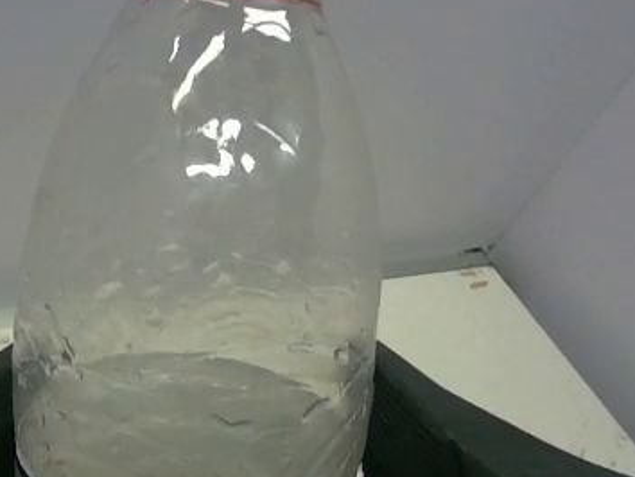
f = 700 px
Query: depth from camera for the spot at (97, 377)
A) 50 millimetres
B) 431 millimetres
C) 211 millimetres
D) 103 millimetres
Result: D
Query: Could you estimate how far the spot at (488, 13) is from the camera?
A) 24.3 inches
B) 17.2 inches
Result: A
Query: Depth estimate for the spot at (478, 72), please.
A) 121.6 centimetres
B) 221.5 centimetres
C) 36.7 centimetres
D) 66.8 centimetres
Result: D
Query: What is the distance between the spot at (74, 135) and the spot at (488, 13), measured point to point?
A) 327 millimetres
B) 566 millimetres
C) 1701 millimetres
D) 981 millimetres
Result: B
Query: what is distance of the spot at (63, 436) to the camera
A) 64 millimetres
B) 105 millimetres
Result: B
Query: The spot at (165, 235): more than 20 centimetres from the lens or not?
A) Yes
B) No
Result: B
